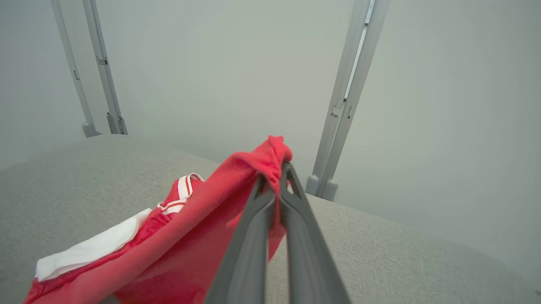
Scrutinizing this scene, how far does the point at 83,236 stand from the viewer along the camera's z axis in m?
0.300

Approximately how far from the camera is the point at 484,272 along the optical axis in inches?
13.37

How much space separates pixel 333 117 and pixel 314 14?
0.934 feet

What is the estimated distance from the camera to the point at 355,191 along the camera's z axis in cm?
72.2

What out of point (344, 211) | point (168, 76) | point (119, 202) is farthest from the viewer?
point (168, 76)

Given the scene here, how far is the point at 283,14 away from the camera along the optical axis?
56.9 cm

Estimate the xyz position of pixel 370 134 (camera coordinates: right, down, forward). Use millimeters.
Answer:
(304, -50, 625)

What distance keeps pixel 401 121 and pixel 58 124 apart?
1223 millimetres

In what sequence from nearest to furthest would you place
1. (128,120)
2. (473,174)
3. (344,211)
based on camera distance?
(344,211)
(473,174)
(128,120)

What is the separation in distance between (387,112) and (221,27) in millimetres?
564

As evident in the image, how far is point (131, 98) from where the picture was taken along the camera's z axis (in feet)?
3.072

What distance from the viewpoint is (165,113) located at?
0.896 meters

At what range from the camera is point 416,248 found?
0.366 metres

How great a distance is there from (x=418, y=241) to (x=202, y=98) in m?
0.768

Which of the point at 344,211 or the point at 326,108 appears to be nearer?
the point at 344,211

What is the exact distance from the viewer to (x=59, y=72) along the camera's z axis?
74.6cm

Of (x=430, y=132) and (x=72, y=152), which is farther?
(x=430, y=132)

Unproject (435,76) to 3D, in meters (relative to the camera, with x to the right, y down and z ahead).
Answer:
(0.413, -0.187, 0.505)

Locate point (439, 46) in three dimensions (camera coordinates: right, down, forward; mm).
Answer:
(403, -250, 478)

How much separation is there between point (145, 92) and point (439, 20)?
1026 millimetres

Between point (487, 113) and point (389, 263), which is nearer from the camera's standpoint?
point (389, 263)

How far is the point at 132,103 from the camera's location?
3.106 ft

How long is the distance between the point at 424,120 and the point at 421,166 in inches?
5.56
